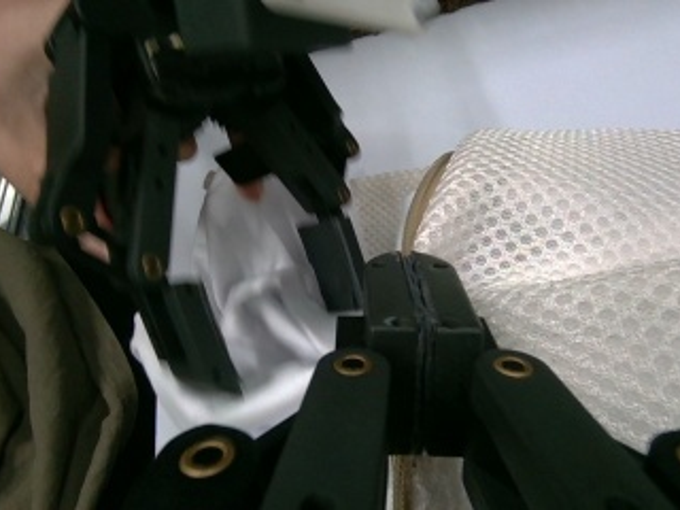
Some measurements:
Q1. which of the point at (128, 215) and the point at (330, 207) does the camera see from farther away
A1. point at (330, 207)

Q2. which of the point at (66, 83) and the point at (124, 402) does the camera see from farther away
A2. point at (124, 402)

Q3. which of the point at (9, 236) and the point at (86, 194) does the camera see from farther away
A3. point at (9, 236)

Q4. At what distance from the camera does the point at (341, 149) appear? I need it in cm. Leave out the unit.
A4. 19.1

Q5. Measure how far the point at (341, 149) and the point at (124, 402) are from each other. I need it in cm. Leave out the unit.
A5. 26.8

